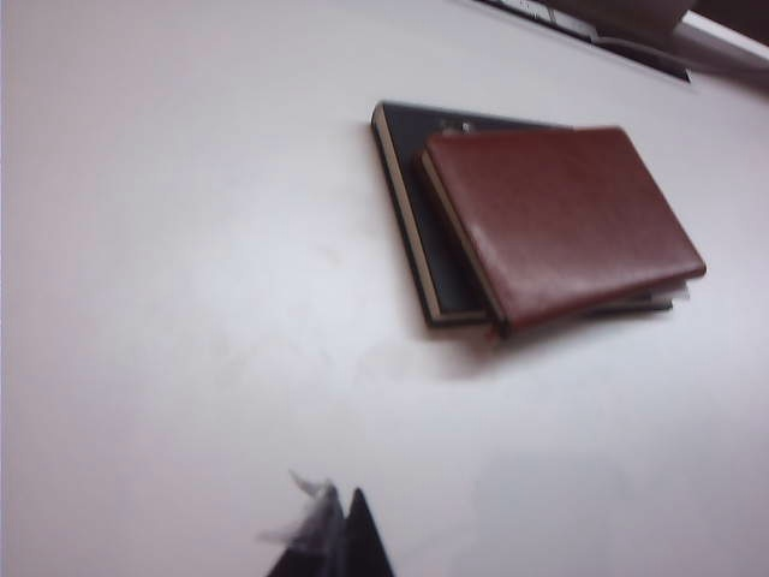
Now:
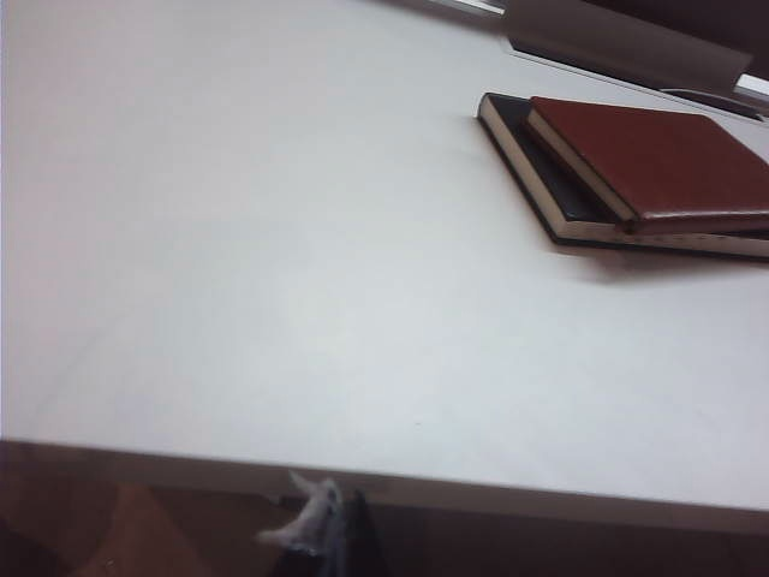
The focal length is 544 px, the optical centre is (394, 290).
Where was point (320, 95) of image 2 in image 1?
[174, 110]
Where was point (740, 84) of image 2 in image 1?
[684, 20]
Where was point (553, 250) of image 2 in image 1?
[427, 337]
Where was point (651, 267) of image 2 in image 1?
[524, 342]
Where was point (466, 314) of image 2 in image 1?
[320, 456]
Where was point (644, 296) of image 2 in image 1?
[509, 387]
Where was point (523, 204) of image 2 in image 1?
[405, 270]
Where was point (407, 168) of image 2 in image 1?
[278, 232]
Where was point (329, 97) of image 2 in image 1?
[187, 113]
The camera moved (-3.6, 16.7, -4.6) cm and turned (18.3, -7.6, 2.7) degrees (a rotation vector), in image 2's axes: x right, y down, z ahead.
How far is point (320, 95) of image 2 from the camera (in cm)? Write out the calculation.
In image 1: (174, 110)
Lens distortion: small
Without the rotation = (174, 110) rotated by (-18.3, 7.6, -2.7) degrees = (259, 302)
Disparity in y = 302 - 95 = 207 px
Pixels from centre = 302 - 290 = 12 px
Depth = (focal length * move down - pixels from centre * move ahead) / disparity = (544 * 16.7 - 12 * (-4.6)) / 207 = (9084.8 - (-55.2)) / 207 = 9140 / 207 = 44.2 cm
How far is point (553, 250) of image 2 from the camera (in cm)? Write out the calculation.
In image 1: (427, 337)
Lens distortion: small
Without the rotation = (427, 337) rotated by (-18.3, 7.6, -2.7) degrees = (514, 523)
Disparity in y = 523 - 250 = 273 px
Pixels from centre = 523 - 290 = 233 px
Depth = (focal length * move down - pixels from centre * move ahead) / disparity = (544 * 16.7 - 233 * (-4.6)) / 273 = (9084.8 - (-1071.8)) / 273 = 10156.6 / 273 = 37.2 cm
